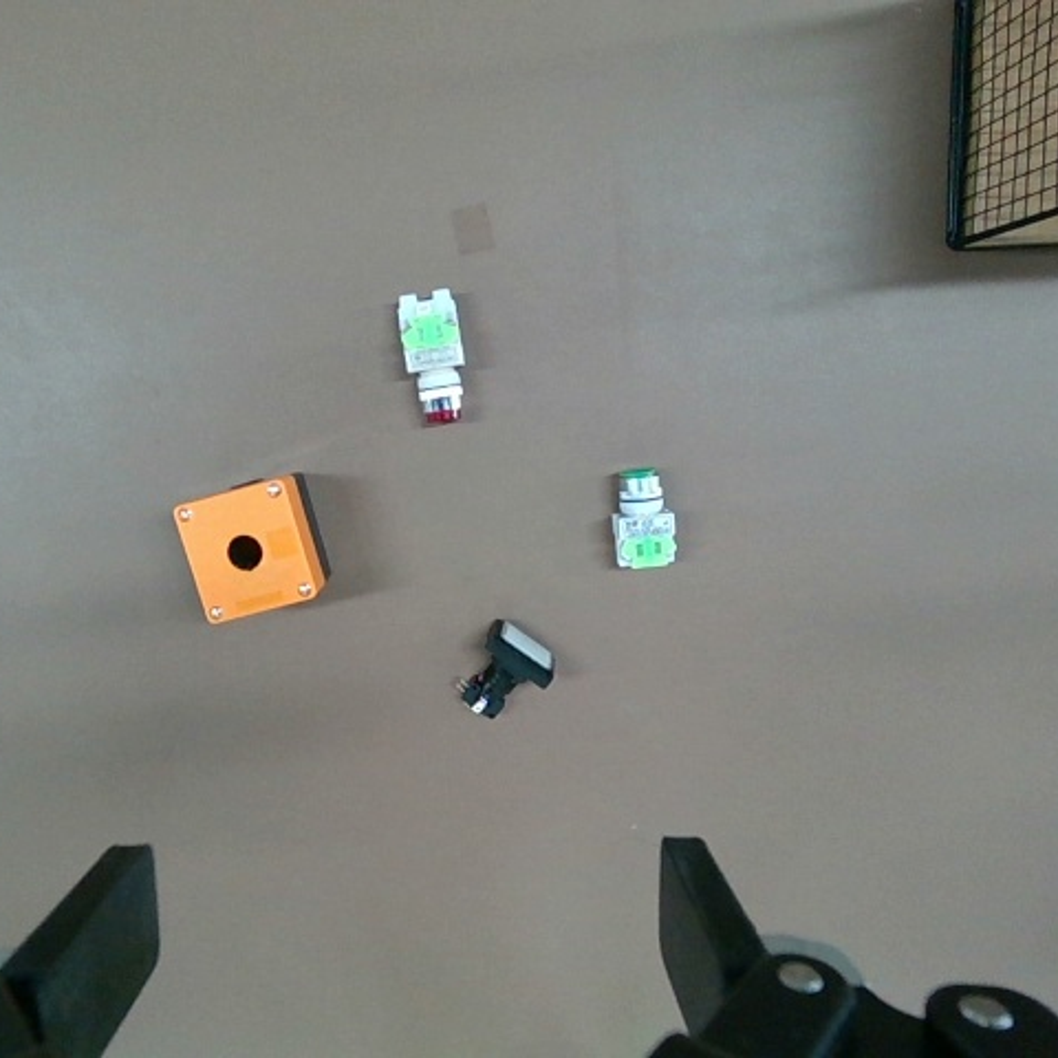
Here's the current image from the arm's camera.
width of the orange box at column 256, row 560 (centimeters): 8.1
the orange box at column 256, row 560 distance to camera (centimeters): 53.5
